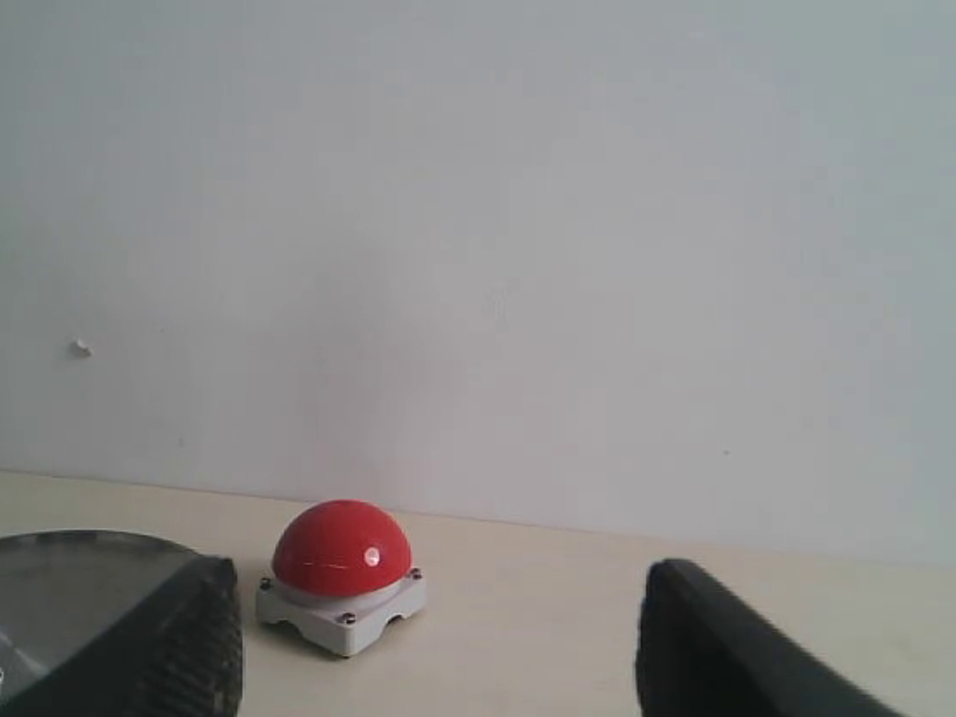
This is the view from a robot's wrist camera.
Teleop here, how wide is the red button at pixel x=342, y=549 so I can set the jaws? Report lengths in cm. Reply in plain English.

The width of the red button at pixel x=342, y=549 is 8.5 cm.

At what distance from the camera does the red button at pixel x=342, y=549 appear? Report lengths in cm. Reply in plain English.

Relative to the camera, the red button at pixel x=342, y=549 sits at a depth of 52.6 cm.

